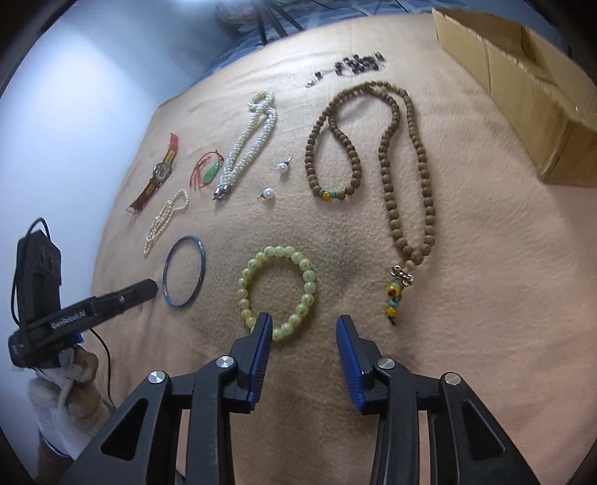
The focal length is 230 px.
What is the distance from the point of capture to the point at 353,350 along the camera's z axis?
0.281ft

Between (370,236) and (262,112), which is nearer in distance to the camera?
(370,236)

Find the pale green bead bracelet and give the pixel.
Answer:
(308, 276)

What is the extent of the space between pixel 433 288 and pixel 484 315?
3.5 cm

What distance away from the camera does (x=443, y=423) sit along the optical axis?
5.0 centimetres

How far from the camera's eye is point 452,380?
0.06 metres

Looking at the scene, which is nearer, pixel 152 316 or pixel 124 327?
pixel 152 316

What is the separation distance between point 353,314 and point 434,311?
4.5cm

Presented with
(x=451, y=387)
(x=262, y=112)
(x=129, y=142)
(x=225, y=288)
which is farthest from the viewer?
(x=129, y=142)

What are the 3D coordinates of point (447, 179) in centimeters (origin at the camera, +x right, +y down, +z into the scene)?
(9.5, -5.2, 11.9)

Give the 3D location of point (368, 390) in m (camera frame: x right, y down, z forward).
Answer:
(0.024, 0.046, 0.069)

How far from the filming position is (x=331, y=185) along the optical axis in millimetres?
154

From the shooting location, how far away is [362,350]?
0.09m

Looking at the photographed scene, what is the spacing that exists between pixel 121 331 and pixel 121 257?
12.3cm

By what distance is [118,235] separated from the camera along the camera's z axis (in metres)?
0.32

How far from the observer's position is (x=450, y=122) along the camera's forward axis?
127mm

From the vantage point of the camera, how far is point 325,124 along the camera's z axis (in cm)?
17.9

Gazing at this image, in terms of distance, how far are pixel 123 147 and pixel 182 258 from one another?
19.64 inches
